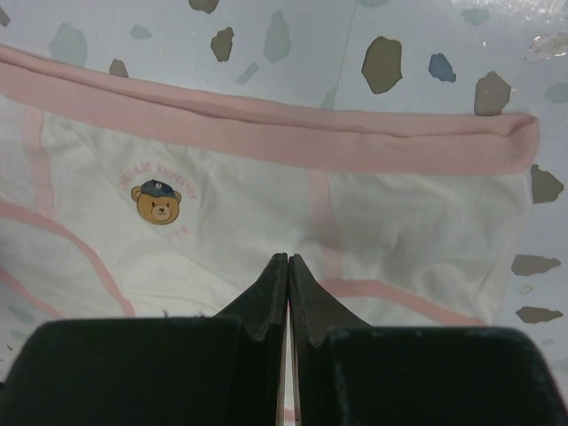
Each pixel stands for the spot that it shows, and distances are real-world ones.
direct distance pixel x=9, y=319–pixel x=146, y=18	24.3 cm
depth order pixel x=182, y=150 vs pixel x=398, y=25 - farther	pixel x=182, y=150
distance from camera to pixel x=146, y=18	13.2 cm
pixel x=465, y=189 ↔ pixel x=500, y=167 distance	1.5 cm
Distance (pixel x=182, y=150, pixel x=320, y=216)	7.0 cm
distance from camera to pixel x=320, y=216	16.1 cm
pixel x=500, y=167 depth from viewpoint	13.5 cm
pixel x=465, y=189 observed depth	14.2 cm
